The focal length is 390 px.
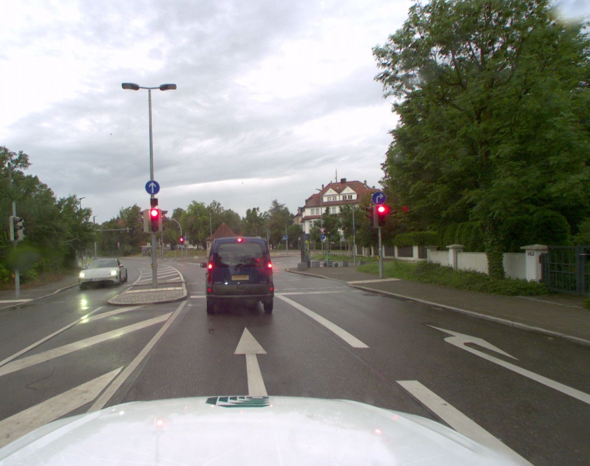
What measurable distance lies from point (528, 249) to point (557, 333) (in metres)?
5.35

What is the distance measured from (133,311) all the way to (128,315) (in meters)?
0.48

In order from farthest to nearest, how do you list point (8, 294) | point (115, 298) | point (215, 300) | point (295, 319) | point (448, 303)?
point (8, 294)
point (115, 298)
point (448, 303)
point (215, 300)
point (295, 319)

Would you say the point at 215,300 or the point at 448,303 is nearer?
the point at 215,300

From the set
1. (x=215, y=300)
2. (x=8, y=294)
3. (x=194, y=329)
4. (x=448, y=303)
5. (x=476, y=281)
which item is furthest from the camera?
(x=8, y=294)

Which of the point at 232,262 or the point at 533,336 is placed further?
the point at 232,262

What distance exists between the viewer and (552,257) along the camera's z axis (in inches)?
465

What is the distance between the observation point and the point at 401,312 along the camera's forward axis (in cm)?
930

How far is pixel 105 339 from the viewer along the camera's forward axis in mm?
6365

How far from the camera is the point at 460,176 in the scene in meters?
18.7

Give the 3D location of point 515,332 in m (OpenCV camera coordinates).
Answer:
(3.72, 1.73, 7.38)

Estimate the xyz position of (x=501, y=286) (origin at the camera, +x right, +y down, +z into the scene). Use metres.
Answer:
(5.45, 1.45, 11.56)

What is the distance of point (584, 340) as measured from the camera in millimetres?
6498

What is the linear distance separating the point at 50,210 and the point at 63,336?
64.4 feet

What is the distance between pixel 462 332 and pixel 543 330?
3.95 feet

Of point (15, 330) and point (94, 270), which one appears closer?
point (15, 330)

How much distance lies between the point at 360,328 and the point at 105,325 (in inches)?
206

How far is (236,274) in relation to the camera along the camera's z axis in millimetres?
8724

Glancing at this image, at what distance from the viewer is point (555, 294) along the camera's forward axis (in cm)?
1109

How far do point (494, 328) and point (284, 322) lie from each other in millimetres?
3885

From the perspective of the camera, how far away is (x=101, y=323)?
794cm

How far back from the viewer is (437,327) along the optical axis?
7.68 metres

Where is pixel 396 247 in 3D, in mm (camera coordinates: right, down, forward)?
(10286, 1628, 43362)
